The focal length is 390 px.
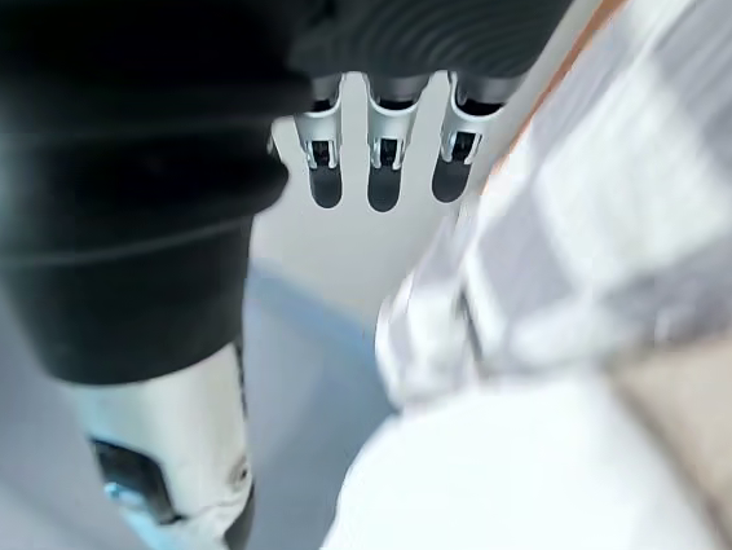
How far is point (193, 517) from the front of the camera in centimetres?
9.0

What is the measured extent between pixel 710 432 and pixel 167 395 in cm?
15.0

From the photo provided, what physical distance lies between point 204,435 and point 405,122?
0.414 feet

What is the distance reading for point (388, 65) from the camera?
0.241 ft

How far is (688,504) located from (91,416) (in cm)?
15.3

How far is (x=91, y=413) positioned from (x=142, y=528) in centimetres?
4.3

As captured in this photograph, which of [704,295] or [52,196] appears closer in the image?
[52,196]

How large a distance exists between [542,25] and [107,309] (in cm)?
9.1

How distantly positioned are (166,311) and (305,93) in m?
0.040

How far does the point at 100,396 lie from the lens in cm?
6.4

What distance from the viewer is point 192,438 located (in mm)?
73

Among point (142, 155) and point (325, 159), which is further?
point (325, 159)

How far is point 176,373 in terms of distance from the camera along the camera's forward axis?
6.6cm

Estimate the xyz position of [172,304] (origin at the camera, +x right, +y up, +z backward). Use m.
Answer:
(-0.030, -0.005, -0.060)

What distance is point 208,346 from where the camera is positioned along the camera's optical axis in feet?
0.224

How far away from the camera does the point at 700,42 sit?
15.0 centimetres

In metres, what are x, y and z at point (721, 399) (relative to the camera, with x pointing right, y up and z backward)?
(0.109, -0.038, -0.120)

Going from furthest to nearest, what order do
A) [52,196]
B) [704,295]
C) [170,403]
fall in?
[704,295] → [170,403] → [52,196]

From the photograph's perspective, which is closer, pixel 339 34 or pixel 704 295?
pixel 339 34

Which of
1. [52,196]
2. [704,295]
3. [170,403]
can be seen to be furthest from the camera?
[704,295]

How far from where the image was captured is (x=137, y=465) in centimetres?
7.4

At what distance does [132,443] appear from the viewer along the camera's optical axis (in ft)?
0.225

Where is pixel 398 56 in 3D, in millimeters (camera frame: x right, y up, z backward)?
(6, 39, -72)
